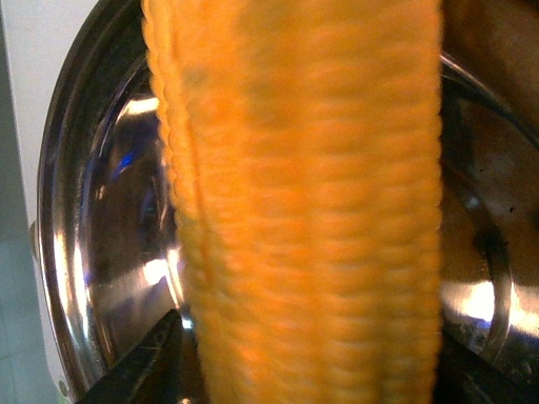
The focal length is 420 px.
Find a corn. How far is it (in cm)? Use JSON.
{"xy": [296, 83], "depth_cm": 5.8}
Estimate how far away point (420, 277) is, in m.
0.067
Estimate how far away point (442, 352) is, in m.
0.075
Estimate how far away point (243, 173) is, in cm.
6.3
